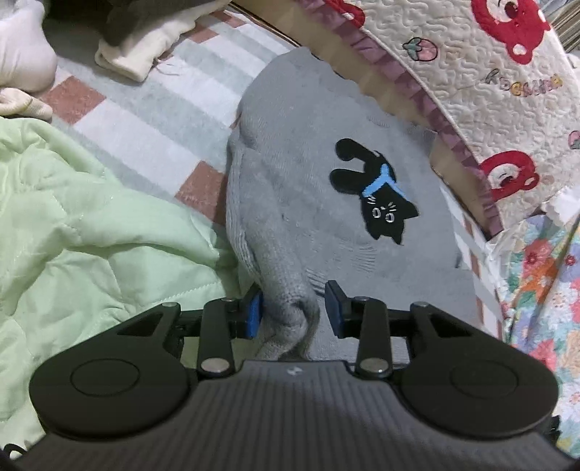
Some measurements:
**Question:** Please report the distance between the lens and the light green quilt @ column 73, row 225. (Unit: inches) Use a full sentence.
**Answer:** Measured from the camera, the light green quilt @ column 73, row 225 is 4.8 in away.

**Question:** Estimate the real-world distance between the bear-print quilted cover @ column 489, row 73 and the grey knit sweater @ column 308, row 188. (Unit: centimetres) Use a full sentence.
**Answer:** From the bear-print quilted cover @ column 489, row 73 to the grey knit sweater @ column 308, row 188 it is 55.5 cm.

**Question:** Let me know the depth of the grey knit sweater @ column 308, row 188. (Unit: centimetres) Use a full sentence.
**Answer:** The grey knit sweater @ column 308, row 188 lies at roughly 31.7 cm from the camera.

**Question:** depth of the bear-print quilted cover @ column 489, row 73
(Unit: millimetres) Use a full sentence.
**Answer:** The bear-print quilted cover @ column 489, row 73 is at a depth of 427 mm.

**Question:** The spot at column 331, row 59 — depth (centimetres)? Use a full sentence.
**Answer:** The spot at column 331, row 59 appears at a camera distance of 54.7 cm.

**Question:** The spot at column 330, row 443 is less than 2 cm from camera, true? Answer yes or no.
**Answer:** no

